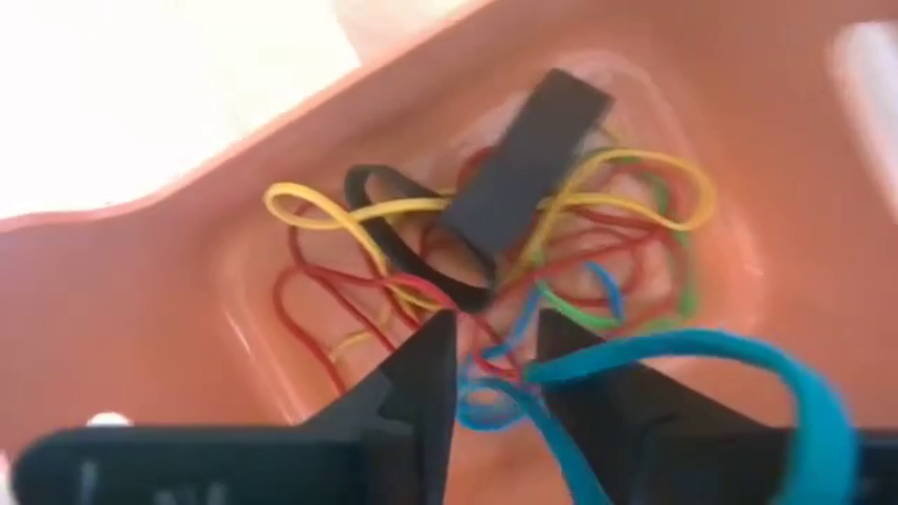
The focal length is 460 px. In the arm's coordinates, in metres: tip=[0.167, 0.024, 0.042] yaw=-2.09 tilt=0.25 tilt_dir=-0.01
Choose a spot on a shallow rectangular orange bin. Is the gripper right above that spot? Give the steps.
Shallow rectangular orange bin: pixel (145, 335)
Going straight down, the gripper lands at: (496, 287)
Error right in the picture ≈ -0.105 m
Error up in the picture ≈ -0.013 m
Picture right, in the arm's axes = (cos(yaw), sin(yaw)) = (cos(-2.09), sin(-2.09)) = (-0.496, -0.868)
Picture up, in the arm's axes = (-sin(yaw), cos(yaw)) = (0.868, -0.496)
Move = error right × picture right + error up × picture up = -0.105 × (-0.496, -0.868) + (-0.013) × (0.868, -0.496) = (0.041, 0.098) m
New position = tip + move = (0.167, 0.024) + (0.041, 0.098) = (0.208, 0.122) m
Distance to move = √(0.041² + 0.098²) = 0.106 m
Lined up (within 0.02 m)? 0.106 ≥ 0.02, so no
